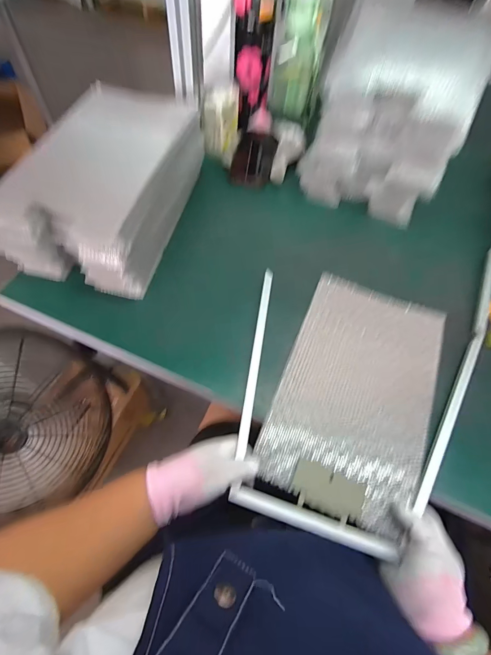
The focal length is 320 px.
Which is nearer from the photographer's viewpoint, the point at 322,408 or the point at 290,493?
the point at 290,493

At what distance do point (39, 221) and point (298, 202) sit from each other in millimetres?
472

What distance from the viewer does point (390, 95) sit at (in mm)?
502

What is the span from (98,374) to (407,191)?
80.3 cm

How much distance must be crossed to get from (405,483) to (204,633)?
313 mm

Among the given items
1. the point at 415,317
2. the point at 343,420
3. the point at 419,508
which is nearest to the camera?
the point at 419,508

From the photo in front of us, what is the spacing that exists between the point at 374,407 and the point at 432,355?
12.0 cm

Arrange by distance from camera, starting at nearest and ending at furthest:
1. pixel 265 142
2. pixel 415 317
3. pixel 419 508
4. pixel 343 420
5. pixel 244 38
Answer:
1. pixel 419 508
2. pixel 343 420
3. pixel 415 317
4. pixel 244 38
5. pixel 265 142

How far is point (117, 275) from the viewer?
461 mm

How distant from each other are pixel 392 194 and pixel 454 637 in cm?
60.3

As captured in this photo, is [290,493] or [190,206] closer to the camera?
[290,493]

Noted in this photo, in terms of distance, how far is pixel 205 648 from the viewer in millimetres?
170

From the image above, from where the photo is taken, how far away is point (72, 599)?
0.294 meters

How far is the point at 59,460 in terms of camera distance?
2.341 feet

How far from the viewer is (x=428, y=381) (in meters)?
0.457

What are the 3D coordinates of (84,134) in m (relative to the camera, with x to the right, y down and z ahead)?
(-0.277, -0.330, 0.546)

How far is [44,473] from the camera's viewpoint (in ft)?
2.262

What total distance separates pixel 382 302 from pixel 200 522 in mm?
447

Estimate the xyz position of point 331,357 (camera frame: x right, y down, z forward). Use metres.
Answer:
(0.128, 0.045, 0.486)

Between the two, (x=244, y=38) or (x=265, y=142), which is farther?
(x=265, y=142)

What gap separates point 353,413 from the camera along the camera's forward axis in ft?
1.487

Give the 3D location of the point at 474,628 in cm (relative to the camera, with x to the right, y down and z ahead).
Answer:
(21.7, 28.6, 30.9)

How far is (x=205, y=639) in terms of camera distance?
175mm
